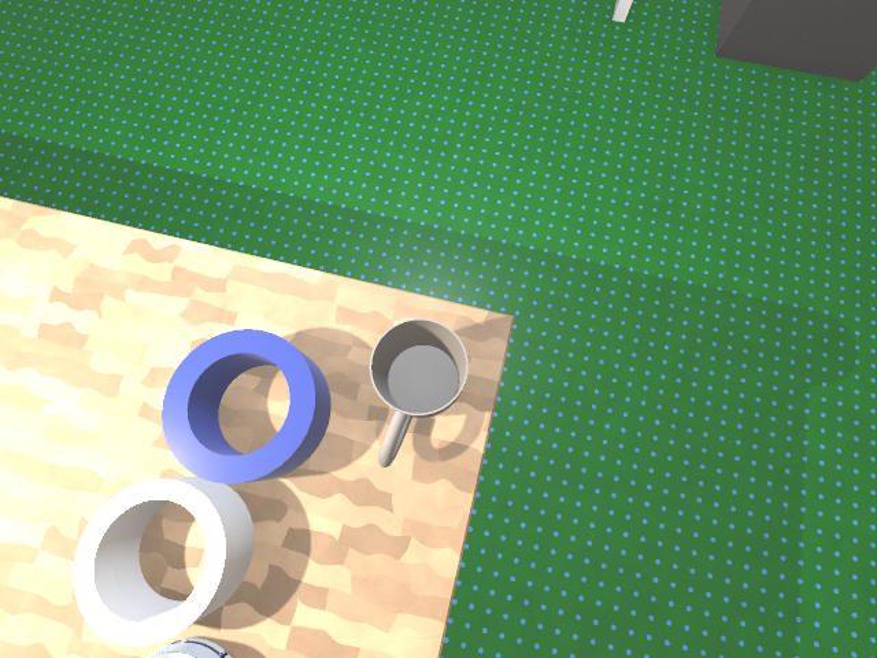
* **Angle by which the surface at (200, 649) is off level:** 90°
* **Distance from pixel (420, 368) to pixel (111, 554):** 0.260 metres
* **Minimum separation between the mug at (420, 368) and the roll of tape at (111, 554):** 0.113 metres
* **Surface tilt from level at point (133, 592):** 90°
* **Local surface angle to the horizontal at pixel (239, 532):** 90°
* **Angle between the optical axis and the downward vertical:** 16°
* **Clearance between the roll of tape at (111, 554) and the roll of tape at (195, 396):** 0.007 metres
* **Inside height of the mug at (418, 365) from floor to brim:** 0.059 metres
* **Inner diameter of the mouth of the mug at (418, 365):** 0.068 metres
